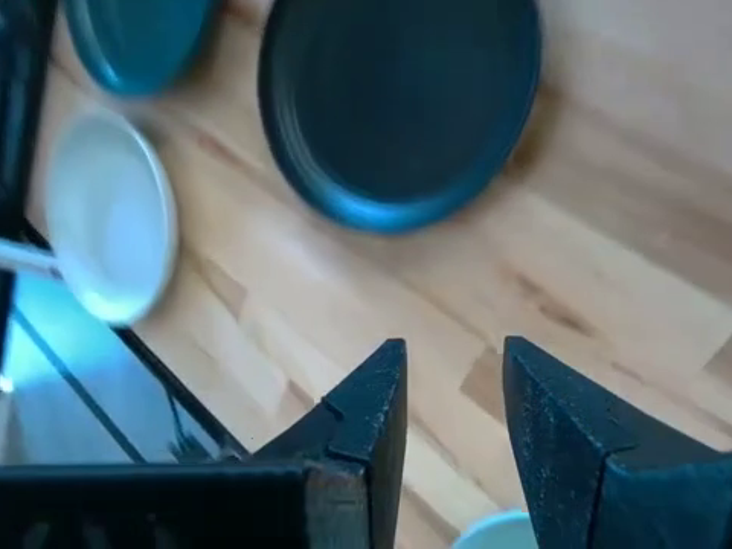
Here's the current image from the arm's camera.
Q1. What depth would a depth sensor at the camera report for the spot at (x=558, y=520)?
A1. 7.2 cm

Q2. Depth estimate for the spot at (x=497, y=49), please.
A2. 27.4 cm

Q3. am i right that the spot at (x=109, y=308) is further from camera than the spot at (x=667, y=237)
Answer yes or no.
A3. yes

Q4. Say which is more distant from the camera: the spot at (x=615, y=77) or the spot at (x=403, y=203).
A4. the spot at (x=403, y=203)

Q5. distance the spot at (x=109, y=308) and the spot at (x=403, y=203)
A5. 34.5 cm

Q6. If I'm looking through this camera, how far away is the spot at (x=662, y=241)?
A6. 24.3 cm

